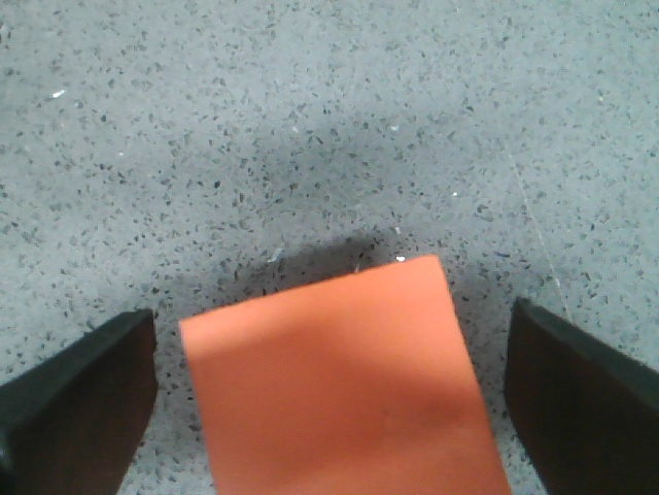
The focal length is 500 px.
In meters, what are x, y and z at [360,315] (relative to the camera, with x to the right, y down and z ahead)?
(0.007, 0.020, 0.110)

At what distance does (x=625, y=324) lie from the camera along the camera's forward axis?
0.589 ft

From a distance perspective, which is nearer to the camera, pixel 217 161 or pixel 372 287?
pixel 372 287

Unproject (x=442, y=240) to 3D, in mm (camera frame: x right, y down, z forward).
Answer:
(40, 6, 180)

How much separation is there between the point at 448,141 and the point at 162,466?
0.15 meters

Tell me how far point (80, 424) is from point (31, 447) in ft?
0.04

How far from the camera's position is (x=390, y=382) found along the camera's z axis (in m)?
0.11

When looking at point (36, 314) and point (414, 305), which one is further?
point (36, 314)

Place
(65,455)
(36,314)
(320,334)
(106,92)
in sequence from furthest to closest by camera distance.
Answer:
(106,92) → (36,314) → (320,334) → (65,455)

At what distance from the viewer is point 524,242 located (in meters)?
0.18

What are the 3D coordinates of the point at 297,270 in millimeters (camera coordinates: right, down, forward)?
(-11, 16, 172)

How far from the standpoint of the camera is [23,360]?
6.15 inches

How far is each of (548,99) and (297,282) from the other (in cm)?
12.2

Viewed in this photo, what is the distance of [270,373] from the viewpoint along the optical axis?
0.345ft

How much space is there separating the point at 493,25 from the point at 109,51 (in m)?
0.15

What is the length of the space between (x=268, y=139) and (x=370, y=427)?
11.1 cm

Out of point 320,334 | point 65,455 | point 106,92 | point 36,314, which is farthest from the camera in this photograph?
point 106,92

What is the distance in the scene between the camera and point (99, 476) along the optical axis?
0.259ft

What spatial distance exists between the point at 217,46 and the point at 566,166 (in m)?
0.14

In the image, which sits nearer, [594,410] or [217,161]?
[594,410]

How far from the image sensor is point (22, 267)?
16.3 cm

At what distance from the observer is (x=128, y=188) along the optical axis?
0.569ft

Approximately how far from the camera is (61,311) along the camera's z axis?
161 millimetres
